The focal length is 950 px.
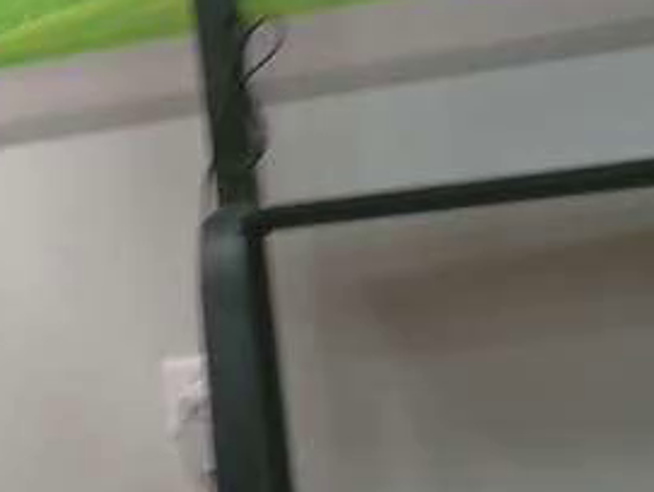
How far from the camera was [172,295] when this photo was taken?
1023 mm

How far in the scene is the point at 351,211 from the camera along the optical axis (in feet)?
2.269

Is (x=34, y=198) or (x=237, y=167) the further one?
(x=34, y=198)

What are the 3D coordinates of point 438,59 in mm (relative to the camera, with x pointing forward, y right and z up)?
(982, 106, 183)

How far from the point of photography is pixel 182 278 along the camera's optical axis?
1.009 metres

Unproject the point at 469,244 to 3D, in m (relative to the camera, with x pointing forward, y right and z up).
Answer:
(0.989, 0.140, -0.001)

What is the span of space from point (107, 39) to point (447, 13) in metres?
0.352

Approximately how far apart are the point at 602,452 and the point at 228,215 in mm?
475

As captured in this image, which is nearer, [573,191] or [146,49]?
[573,191]

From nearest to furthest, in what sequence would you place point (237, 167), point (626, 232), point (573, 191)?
point (573, 191)
point (237, 167)
point (626, 232)

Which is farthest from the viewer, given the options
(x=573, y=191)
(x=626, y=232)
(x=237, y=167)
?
(x=626, y=232)

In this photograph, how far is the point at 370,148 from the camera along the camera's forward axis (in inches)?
39.18

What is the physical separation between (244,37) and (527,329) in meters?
0.405

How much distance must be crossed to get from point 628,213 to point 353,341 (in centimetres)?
29.4

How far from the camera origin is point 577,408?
3.240 ft

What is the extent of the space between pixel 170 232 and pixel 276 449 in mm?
279

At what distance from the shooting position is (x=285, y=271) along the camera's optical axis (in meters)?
1.009

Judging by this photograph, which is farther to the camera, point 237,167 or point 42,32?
point 42,32

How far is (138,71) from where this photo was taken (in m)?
1.011

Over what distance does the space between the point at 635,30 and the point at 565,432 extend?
397 mm

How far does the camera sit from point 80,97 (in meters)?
1.019

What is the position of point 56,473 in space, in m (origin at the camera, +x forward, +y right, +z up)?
(1.050, -0.313, -0.264)

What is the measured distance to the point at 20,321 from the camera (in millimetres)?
1042
